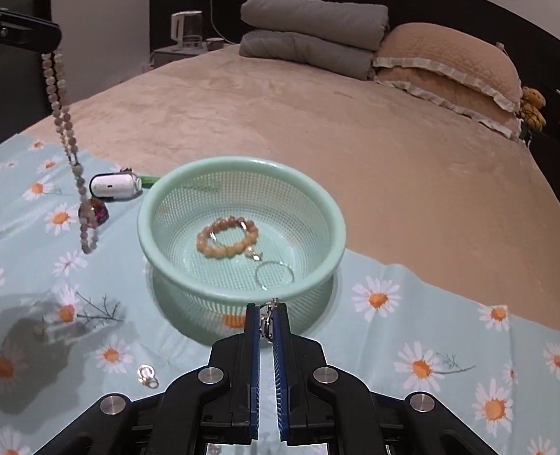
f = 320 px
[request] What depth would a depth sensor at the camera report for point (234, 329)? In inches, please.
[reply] 11.8 inches
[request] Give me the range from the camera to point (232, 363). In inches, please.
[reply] 3.2 inches
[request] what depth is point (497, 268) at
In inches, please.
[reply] 16.1 inches
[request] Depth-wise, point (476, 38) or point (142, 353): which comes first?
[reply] Point (142, 353)
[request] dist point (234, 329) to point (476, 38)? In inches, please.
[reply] 61.1 inches
